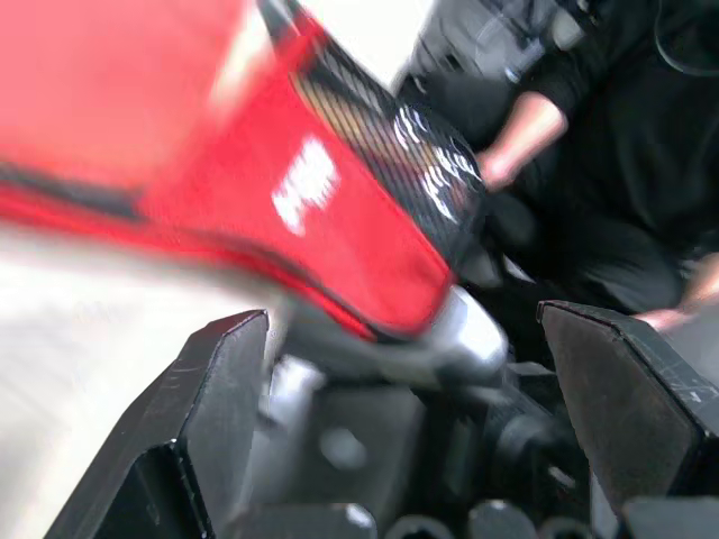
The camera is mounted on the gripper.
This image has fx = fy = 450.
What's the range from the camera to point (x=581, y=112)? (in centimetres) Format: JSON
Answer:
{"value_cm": 81.4}
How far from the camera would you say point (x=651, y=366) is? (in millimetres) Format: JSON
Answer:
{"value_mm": 69}
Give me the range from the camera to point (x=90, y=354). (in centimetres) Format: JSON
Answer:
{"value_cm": 13.7}
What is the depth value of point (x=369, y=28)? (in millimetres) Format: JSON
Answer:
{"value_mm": 267}
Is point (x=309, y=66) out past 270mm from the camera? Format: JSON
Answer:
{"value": false}
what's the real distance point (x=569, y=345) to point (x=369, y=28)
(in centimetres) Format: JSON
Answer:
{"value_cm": 24.1}
